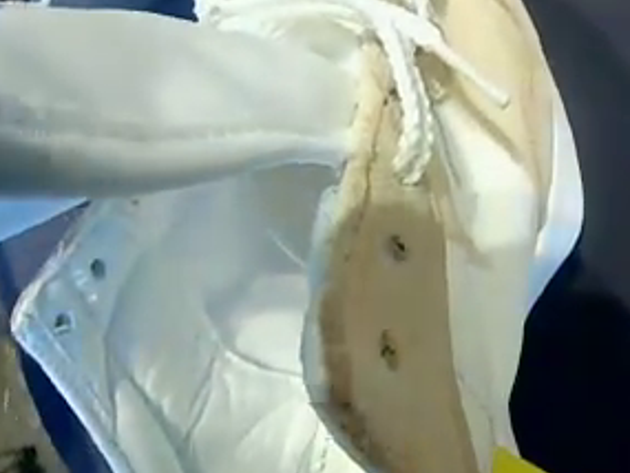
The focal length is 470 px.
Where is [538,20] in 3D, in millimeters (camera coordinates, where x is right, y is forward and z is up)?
(113, 215, 123)

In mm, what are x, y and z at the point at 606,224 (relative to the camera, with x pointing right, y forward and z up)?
(132, 182, 8)

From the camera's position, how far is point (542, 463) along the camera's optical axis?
0.178m

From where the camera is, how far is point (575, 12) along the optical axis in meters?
0.206

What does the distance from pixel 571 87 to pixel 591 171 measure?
47 mm

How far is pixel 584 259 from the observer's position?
0.185 meters

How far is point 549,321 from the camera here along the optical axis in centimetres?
18.8

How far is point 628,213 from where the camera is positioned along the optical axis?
0.178m

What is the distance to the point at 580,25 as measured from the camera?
204 millimetres

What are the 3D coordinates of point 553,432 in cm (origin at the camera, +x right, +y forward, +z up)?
(10.5, 17.8, -9.1)

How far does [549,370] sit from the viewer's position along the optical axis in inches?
7.26

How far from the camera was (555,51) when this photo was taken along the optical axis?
0.681ft

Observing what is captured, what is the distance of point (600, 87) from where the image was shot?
0.635ft
